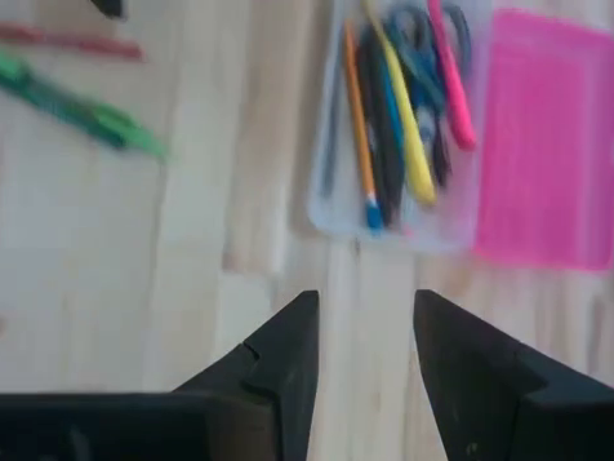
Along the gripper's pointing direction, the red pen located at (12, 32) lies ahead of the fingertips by 19.2 cm.
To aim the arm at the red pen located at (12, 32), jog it 20.9 cm left and 8.4 cm up.
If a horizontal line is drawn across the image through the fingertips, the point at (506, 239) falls above it.
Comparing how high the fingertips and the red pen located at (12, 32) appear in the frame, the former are lower.
